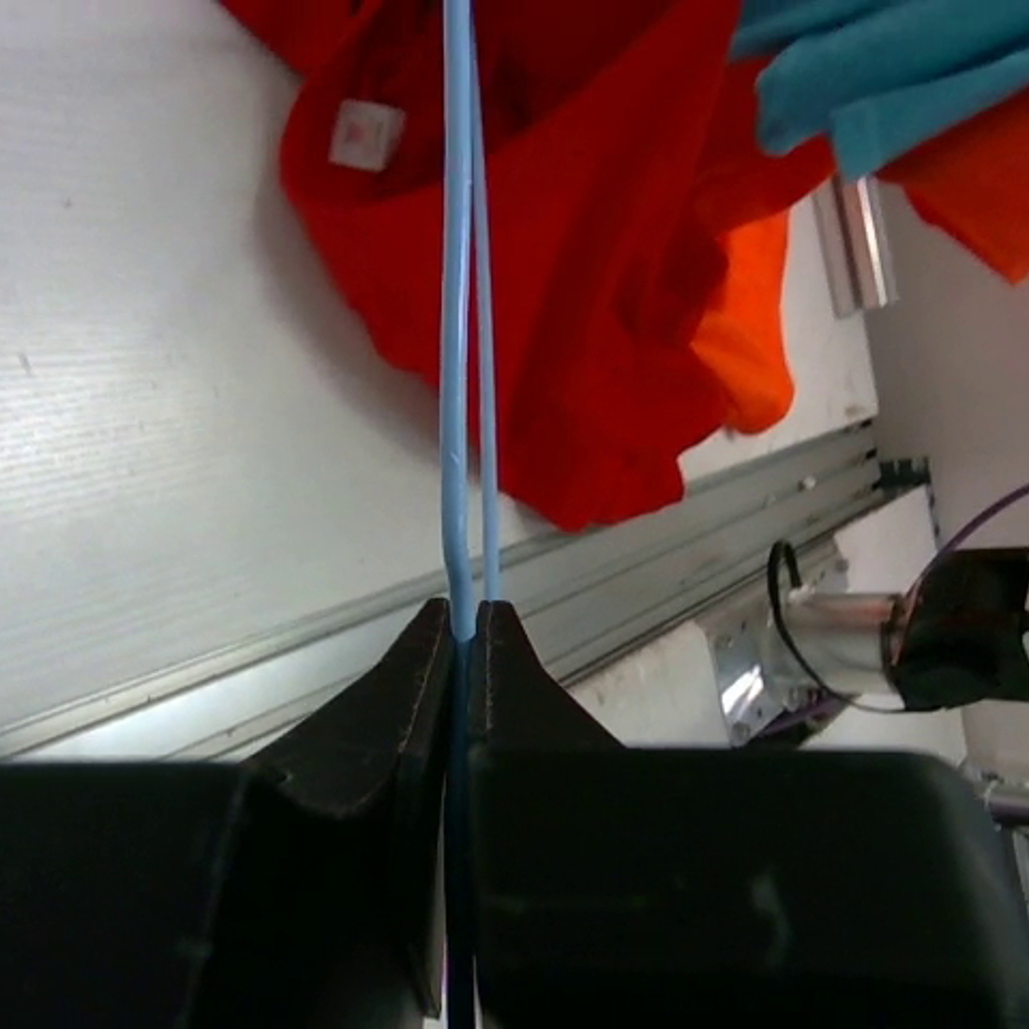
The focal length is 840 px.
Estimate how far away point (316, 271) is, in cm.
35.0
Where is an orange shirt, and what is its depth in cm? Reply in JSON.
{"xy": [1008, 198], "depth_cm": 35.8}
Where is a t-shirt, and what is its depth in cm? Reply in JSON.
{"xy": [590, 277], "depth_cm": 35.2}
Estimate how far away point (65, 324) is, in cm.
28.0
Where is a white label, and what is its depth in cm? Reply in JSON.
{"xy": [365, 133], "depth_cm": 34.8}
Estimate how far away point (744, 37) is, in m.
0.416
